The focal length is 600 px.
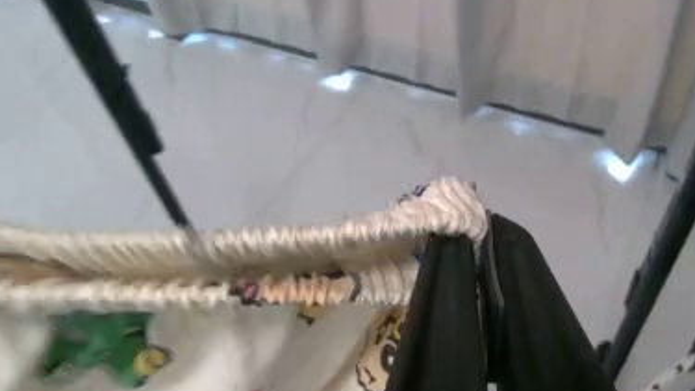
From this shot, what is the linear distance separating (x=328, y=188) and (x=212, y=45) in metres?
0.688

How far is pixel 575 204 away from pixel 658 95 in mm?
291

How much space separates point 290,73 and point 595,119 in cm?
83.8

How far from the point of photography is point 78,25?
2.500ft

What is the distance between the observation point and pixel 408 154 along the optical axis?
1.484 m

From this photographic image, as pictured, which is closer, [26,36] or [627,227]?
[627,227]

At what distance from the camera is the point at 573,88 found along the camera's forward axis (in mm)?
1410

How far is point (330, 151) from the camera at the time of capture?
1.530 metres

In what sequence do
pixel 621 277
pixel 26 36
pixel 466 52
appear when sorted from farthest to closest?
pixel 26 36
pixel 466 52
pixel 621 277

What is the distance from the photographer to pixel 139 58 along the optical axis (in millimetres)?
1871

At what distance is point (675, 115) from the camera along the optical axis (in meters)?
1.250

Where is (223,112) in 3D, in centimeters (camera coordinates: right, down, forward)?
(-32.3, -21.8, 167.7)

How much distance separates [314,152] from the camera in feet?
5.031

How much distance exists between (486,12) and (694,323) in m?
0.815

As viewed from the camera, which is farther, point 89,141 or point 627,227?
point 89,141

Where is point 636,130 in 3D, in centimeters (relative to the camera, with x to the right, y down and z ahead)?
(65.2, -14.9, 129.8)

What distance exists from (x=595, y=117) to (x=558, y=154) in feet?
0.411

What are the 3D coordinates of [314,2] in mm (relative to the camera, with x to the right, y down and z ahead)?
(-78, -484, 1584)

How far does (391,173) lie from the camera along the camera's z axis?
4.759 ft

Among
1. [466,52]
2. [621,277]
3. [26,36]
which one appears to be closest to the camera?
[621,277]

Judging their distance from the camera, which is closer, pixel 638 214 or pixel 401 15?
pixel 638 214

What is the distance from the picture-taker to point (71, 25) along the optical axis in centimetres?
75.9

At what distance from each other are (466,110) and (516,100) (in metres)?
0.128
